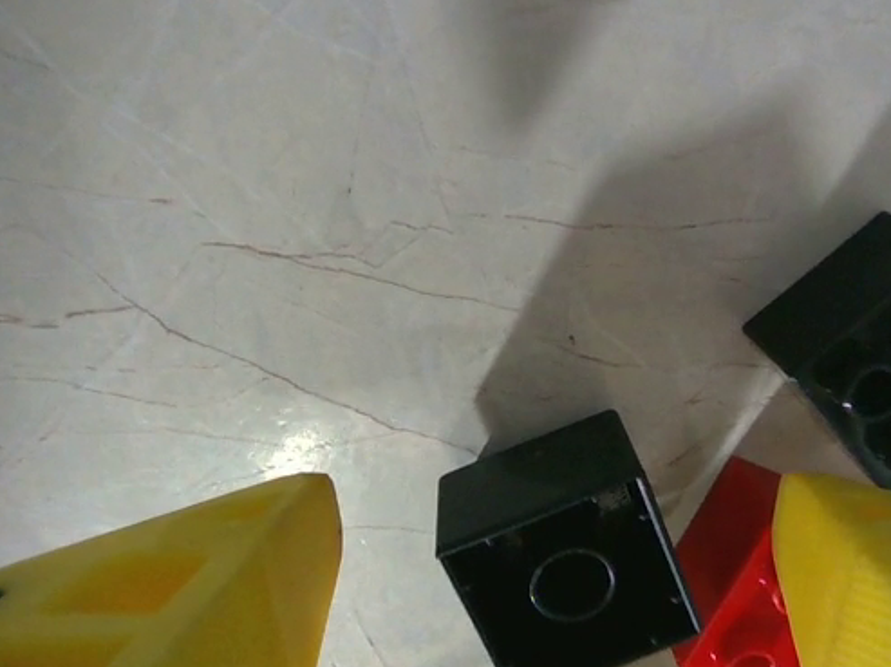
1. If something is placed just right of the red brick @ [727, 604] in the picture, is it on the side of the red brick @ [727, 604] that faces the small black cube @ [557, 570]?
No.
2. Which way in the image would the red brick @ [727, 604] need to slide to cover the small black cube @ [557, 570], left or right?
Left.
